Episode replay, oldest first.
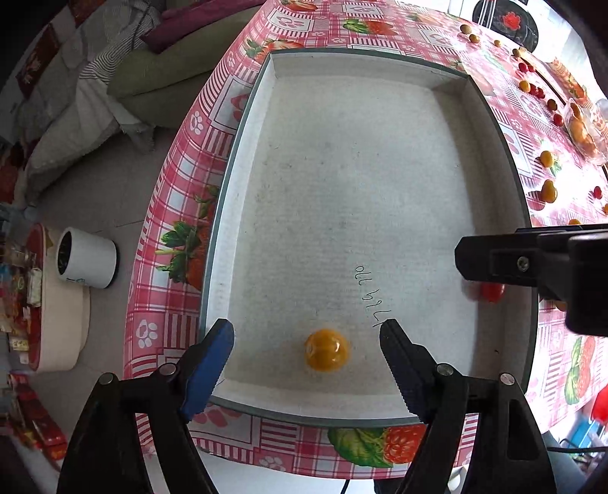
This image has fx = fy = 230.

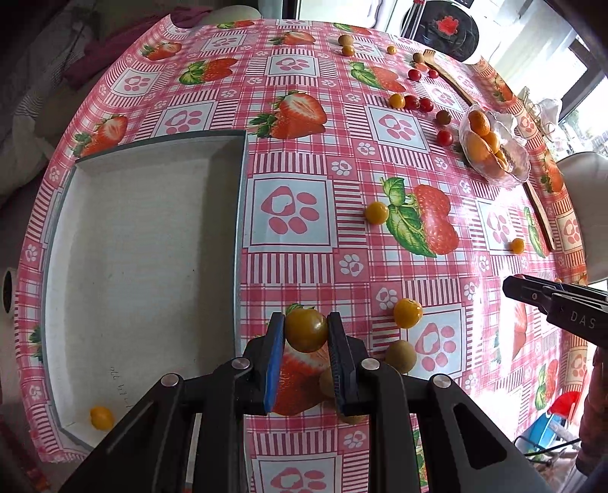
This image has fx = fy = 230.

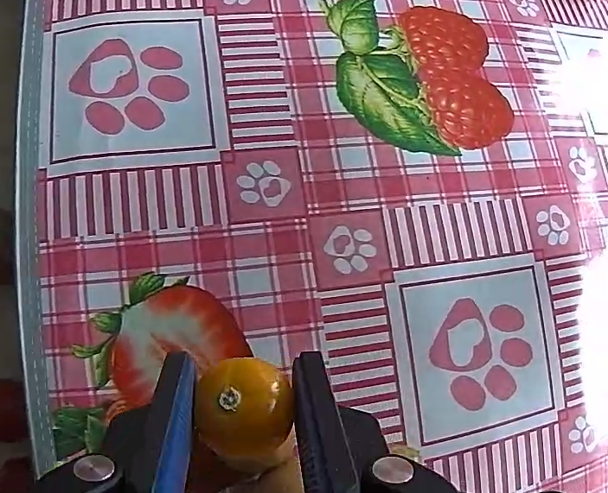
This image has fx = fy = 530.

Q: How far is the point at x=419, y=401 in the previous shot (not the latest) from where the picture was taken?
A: Maybe 6.2cm.
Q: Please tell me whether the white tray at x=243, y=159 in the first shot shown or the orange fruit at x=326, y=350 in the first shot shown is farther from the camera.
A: Probably the white tray.
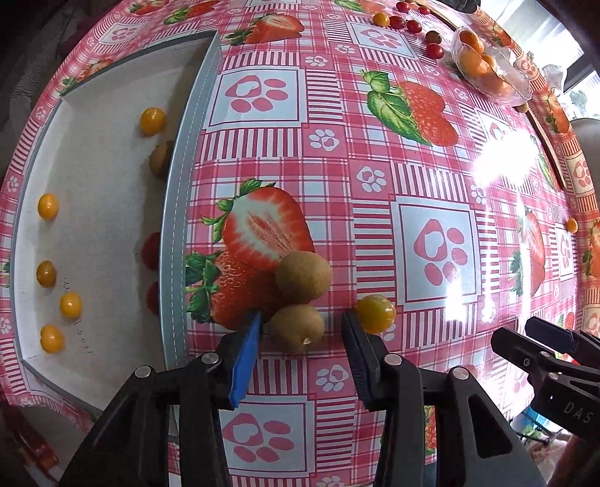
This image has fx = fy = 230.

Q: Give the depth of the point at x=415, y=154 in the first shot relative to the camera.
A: It's about 15.6cm away.
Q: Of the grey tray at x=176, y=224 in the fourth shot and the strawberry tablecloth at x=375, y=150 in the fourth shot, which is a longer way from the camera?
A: The strawberry tablecloth is farther.
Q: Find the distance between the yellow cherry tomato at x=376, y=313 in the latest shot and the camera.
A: It's roughly 11.2cm from the lens.
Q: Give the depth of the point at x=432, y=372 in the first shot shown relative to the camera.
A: It's 7.0cm away.
